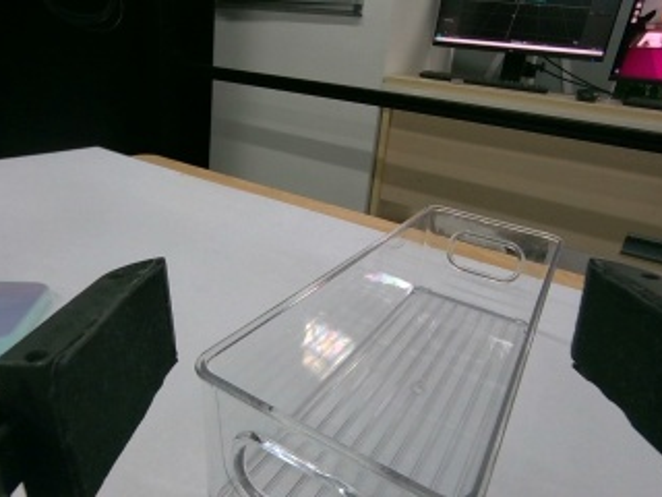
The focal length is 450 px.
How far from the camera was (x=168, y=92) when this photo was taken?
1.541 meters

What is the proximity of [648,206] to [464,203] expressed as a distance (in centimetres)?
51.2

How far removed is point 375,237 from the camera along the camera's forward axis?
482mm

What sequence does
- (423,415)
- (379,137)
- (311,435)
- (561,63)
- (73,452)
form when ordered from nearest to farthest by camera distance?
1. (73,452)
2. (311,435)
3. (423,415)
4. (379,137)
5. (561,63)

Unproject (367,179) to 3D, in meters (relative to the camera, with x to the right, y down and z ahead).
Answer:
(0.132, -0.252, 1.634)

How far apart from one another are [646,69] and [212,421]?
1.786m

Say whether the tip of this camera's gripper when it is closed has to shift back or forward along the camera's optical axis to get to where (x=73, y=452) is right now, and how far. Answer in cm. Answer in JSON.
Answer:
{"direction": "back", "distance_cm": 5.0}

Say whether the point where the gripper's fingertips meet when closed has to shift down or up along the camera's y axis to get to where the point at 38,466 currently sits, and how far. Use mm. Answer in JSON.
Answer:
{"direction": "down", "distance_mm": 22}

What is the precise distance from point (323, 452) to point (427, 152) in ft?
4.834

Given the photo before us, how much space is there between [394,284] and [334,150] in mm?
1391

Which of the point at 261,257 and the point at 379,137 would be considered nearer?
the point at 261,257

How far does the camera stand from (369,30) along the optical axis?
1.456 m

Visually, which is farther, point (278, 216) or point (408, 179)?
point (408, 179)

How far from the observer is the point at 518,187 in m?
1.400

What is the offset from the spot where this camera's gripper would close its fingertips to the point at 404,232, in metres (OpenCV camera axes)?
(0.041, -0.019, 0.194)

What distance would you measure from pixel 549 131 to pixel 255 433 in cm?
106.7

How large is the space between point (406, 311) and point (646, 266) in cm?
127.2

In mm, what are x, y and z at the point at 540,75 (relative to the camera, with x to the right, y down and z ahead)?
(894, -735, 1899)

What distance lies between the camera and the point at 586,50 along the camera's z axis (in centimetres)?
152.7

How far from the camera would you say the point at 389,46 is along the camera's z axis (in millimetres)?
1463

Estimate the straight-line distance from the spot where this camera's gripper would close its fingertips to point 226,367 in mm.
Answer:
80

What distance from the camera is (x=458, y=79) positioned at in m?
1.507

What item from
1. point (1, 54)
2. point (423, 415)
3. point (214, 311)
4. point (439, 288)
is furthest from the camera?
point (1, 54)

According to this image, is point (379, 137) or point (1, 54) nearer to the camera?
point (1, 54)

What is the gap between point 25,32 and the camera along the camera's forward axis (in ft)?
4.154

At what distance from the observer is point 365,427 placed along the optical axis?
0.749 feet

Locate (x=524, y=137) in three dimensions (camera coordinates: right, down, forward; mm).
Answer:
(582, -333, 1346)
